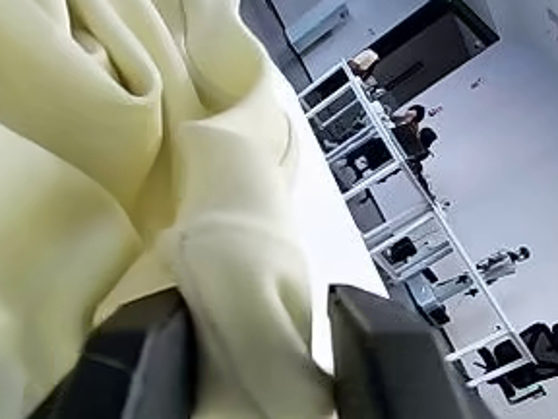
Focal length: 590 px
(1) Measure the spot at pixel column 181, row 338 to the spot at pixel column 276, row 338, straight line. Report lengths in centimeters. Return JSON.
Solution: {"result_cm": 1.3}
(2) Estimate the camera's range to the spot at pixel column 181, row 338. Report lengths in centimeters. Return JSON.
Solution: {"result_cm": 8.0}
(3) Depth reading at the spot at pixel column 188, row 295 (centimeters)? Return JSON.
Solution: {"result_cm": 8.4}
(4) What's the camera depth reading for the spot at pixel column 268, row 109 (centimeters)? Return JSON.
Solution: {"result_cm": 13.1}
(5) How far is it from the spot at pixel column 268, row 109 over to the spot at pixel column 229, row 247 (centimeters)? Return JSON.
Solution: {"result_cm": 5.3}
